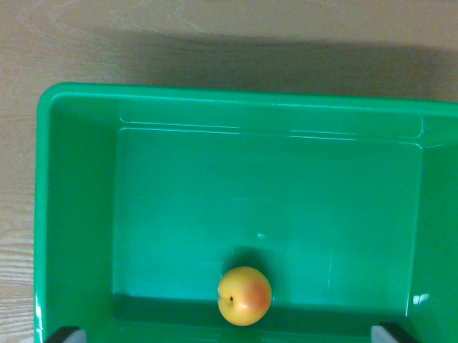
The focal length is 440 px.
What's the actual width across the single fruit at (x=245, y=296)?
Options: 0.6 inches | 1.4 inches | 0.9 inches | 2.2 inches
2.2 inches
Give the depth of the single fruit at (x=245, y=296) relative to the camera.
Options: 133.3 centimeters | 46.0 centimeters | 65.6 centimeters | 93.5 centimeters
46.0 centimeters
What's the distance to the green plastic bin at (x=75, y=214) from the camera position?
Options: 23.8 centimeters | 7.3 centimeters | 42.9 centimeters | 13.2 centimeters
42.9 centimeters
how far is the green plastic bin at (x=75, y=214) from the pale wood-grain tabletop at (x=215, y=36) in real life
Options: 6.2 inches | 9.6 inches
9.6 inches
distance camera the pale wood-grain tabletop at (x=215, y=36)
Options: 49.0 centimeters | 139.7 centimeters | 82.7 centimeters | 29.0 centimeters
49.0 centimeters
